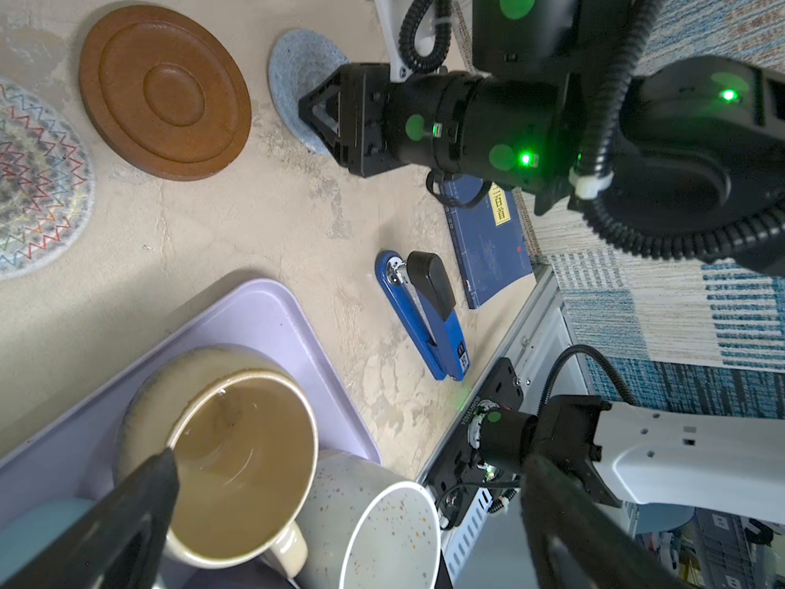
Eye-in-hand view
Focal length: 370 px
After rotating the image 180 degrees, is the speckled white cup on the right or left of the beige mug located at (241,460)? left
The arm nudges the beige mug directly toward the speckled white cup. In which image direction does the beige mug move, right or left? right
